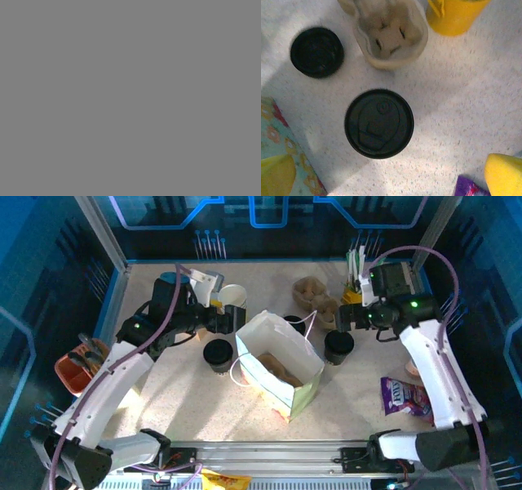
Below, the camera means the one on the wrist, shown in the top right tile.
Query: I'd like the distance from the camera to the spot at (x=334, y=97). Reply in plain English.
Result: About 35.7cm.
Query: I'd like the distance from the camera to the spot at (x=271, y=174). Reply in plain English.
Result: About 7.6cm.
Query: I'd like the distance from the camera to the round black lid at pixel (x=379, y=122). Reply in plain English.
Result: About 23.1cm.
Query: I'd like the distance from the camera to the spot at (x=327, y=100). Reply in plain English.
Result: About 35.7cm.
